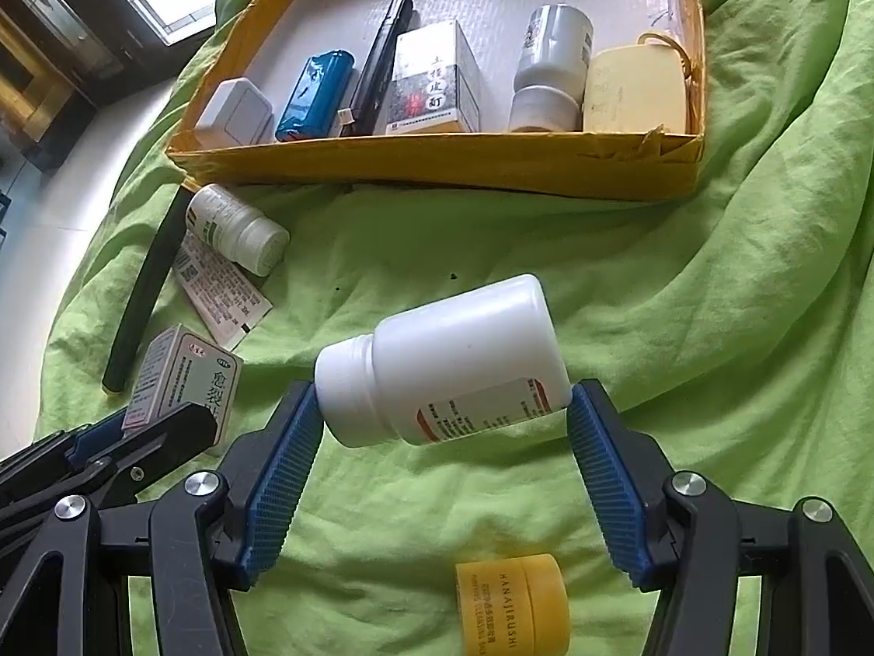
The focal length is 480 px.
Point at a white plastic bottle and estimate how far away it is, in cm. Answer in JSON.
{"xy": [449, 370], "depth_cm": 10.1}
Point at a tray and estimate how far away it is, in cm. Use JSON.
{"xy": [437, 156], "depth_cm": 19.7}
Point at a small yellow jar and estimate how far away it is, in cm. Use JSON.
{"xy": [513, 611], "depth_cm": 11.2}
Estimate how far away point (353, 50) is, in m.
0.30
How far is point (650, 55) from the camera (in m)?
0.18
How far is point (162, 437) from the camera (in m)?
0.14
